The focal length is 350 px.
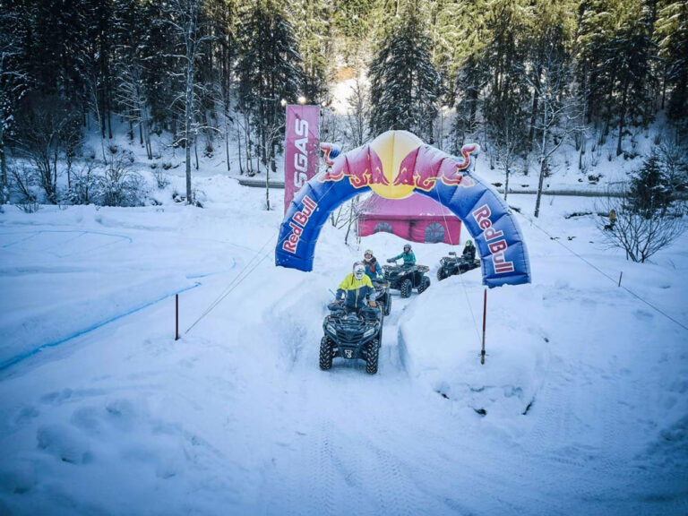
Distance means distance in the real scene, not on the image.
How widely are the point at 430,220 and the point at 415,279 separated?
6767 millimetres

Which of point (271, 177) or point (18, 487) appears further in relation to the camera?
point (271, 177)

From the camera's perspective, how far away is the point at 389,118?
78.0 ft

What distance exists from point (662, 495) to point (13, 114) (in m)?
28.3

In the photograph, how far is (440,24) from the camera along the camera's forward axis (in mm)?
30578

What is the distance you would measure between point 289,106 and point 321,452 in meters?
11.0

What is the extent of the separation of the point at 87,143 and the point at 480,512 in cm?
3598

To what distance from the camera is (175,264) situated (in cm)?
828

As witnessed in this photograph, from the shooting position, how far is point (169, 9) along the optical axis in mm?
16078

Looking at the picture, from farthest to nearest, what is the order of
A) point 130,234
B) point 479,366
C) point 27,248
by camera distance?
point 130,234 → point 27,248 → point 479,366

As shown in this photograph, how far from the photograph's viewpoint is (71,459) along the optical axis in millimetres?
2949

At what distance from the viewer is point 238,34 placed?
26.1 metres

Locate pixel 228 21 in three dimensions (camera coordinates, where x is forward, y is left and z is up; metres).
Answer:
(28.89, 9.64, 19.77)

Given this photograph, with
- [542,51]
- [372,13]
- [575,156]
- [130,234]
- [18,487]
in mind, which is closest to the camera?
[18,487]

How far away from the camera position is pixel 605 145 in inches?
1042

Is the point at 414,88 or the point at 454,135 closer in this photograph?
the point at 414,88

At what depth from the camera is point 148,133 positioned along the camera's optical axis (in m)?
26.7

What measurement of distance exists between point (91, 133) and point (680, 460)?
126 ft

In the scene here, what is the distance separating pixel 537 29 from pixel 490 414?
29795 mm

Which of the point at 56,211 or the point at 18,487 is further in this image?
the point at 56,211

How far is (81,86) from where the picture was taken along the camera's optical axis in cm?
2828

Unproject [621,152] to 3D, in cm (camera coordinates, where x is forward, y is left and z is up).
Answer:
(2523, -2028, 770)

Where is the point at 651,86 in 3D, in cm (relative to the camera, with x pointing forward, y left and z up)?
(2528, -2255, 1257)
